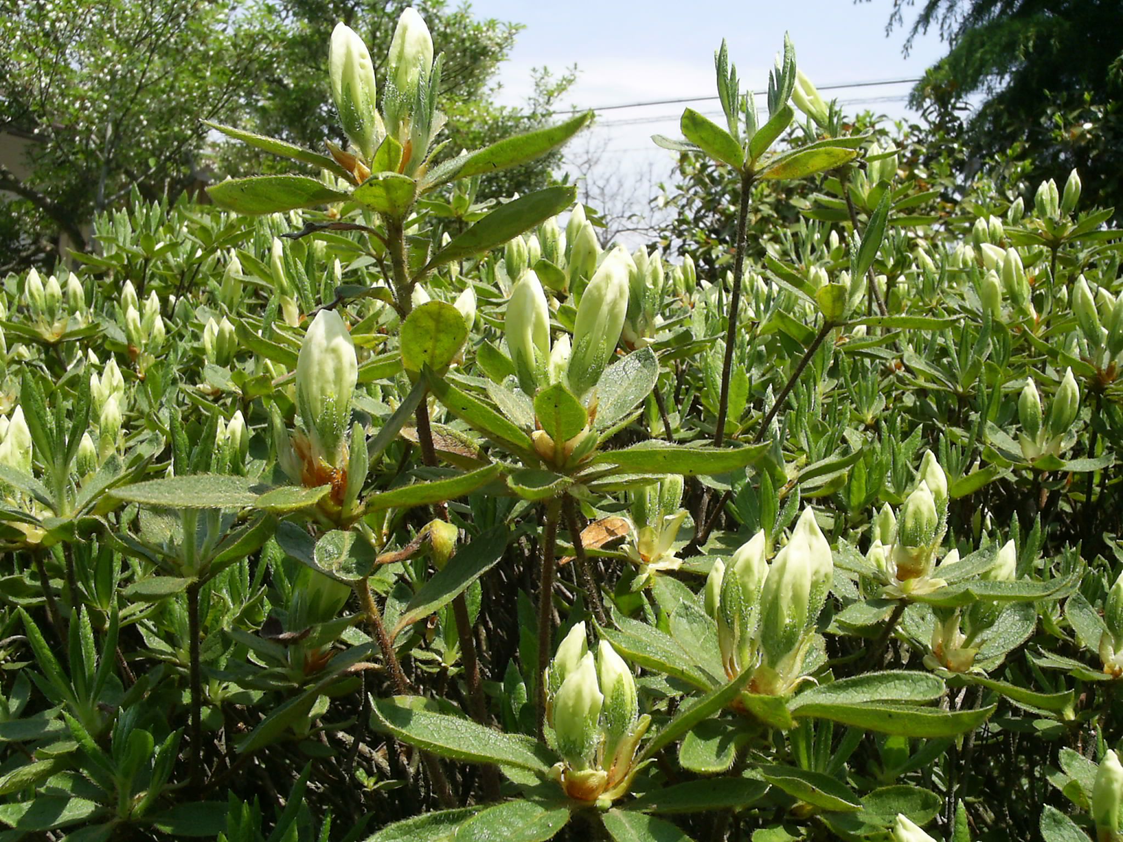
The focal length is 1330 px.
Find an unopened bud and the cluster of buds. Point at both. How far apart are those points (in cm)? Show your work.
Unopened bud: at (795, 594), depth ≈ 24.9 cm
Cluster of buds: at (325, 420), depth ≈ 25.2 cm
Offset in the image plane ≈ 9.5 cm
Depth offset = 25.2 - 24.9 = 0.3 cm
Straight-line distance = sqrt(offset in the image plane^2 + depth offset^2) = sqrt(9.5^2 + 0.3^2) = 9.5 cm
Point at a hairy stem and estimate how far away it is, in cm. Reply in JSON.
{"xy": [733, 308], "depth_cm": 35.4}
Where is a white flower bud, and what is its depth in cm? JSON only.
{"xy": [354, 89], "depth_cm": 27.7}
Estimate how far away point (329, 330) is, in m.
0.254
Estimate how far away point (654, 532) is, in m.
0.346
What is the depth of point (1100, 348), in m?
0.455
